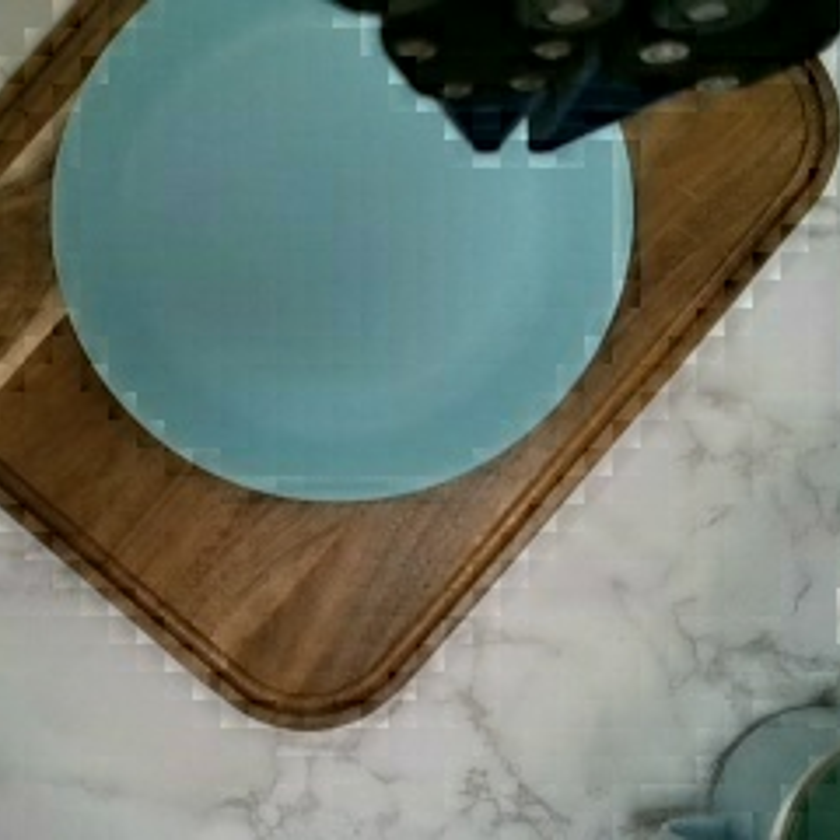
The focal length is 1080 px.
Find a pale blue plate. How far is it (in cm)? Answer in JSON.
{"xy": [344, 281], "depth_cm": 48.1}
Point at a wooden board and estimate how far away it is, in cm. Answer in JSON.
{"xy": [302, 596], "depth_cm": 48.2}
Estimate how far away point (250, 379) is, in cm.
47.7
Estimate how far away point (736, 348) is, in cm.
49.0
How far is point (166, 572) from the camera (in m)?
0.48
